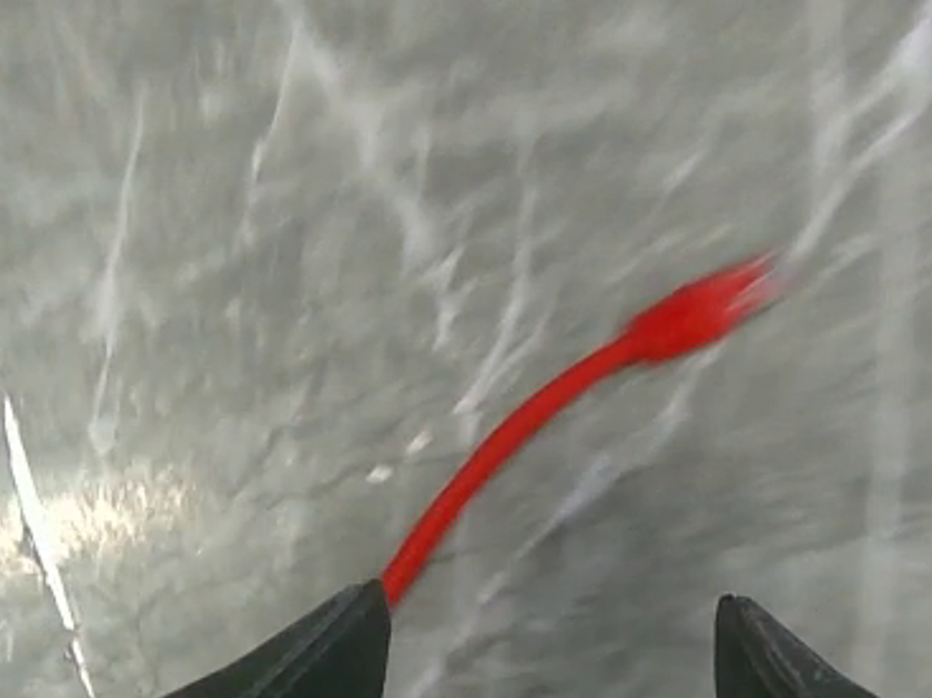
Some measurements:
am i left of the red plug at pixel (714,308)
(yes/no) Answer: Yes.
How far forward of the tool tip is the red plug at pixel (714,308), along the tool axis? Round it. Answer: About 4 in.
